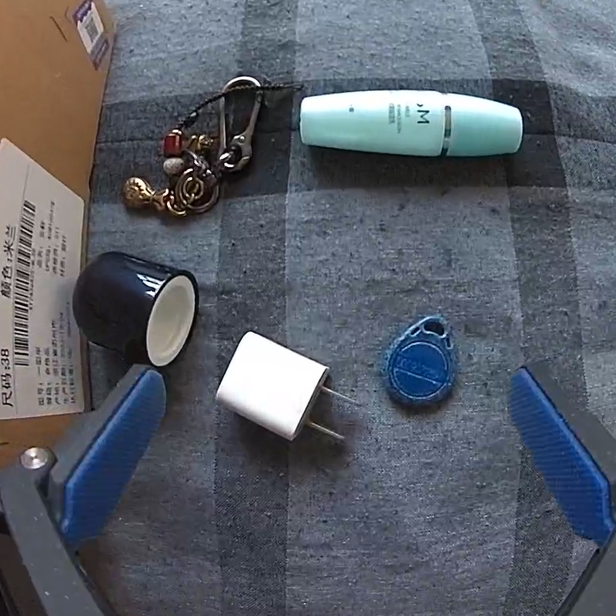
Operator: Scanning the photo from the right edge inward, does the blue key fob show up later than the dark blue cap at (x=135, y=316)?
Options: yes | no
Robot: no
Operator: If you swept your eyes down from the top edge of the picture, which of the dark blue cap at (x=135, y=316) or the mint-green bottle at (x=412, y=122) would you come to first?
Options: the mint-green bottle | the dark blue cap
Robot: the mint-green bottle
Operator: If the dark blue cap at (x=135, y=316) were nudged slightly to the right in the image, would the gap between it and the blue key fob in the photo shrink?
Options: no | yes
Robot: yes
